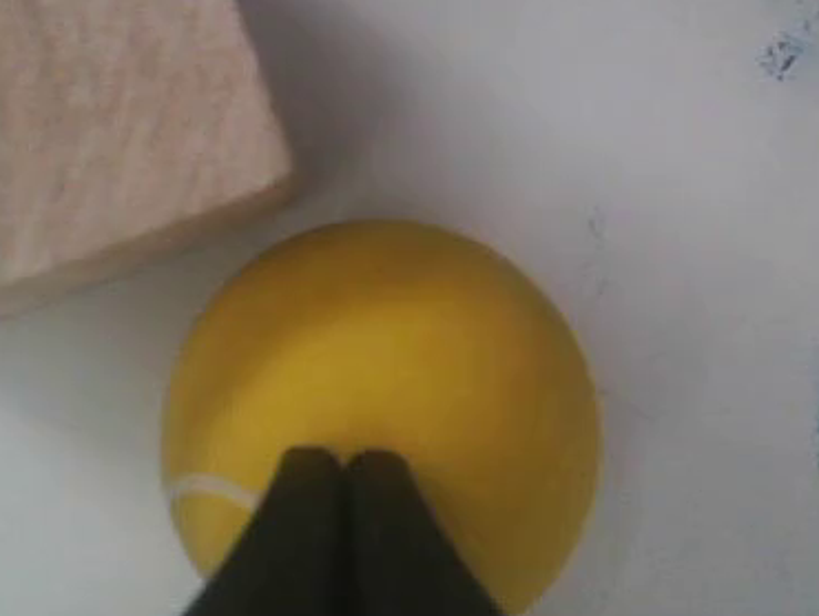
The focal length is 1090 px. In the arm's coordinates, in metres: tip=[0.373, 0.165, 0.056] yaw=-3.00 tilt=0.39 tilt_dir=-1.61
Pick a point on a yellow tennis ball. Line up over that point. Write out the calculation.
Yellow tennis ball: pixel (399, 337)
Where the gripper would land: (311, 464)
Gap right in the image ≈ 0.007 m
Gap up in the image ≈ 0.021 m
Image right, in the arm's axes = (cos(yaw), sin(yaw)) = (cos(-3.00), sin(-3.00)) = (-0.990, -0.141)
Image up, in the arm's axes = (-sin(yaw), cos(yaw)) = (0.141, -0.990)
Move = gap right × image right + gap up × image up = 0.007 × (-0.990, -0.141) + 0.021 × (0.141, -0.990) = (-0.004, -0.022) m
Target = tip + move = (0.373, 0.165) + (-0.004, -0.022) = (0.369, 0.143) m
Length of the move = √((-0.004)² + (-0.022)²) = 0.022 m
Lined up already (within 0.02 m)? 0.022 ≥ 0.02, so no
